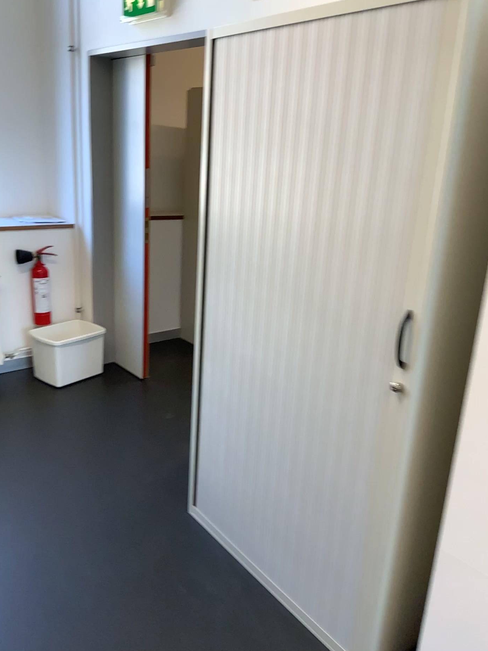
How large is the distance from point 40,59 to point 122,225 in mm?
1338

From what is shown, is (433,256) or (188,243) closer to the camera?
(433,256)

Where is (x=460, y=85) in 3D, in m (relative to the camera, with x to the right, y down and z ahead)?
(0.46, -0.51, 1.19)

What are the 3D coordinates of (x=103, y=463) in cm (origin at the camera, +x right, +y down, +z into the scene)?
(-68, 67, 276)

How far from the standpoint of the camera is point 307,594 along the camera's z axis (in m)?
1.86

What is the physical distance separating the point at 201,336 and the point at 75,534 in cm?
94

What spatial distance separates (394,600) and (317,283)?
37.5 inches

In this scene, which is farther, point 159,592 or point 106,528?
point 106,528

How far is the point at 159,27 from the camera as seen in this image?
2789mm

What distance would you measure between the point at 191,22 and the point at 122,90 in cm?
100

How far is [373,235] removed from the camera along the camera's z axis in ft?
4.74

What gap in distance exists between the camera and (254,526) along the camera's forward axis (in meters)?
2.06

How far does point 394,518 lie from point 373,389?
1.19 ft

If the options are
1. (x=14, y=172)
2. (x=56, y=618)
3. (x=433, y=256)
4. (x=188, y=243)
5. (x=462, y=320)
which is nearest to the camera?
(x=433, y=256)

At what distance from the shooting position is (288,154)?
165 centimetres

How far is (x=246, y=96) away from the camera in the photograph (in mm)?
1770

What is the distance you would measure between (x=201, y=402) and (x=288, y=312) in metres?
0.68

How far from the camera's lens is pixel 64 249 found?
3786 mm

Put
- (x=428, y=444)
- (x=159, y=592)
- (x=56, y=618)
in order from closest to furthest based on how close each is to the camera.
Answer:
1. (x=428, y=444)
2. (x=56, y=618)
3. (x=159, y=592)

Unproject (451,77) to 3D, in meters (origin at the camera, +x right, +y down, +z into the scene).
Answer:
(0.45, -0.53, 1.20)

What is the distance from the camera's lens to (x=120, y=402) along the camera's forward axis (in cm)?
342

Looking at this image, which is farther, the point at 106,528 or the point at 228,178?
the point at 106,528

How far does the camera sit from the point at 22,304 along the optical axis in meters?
3.71
